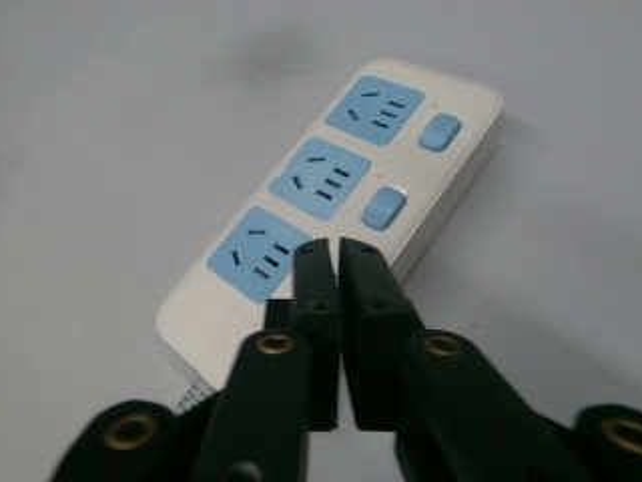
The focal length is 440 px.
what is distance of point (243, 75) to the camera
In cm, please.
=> 27.4
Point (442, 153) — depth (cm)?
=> 18.0
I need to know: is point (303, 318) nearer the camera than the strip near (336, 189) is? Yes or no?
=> yes
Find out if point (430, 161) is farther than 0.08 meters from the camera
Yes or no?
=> yes
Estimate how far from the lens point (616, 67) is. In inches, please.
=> 8.3
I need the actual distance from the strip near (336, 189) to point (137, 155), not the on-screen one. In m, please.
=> 0.148
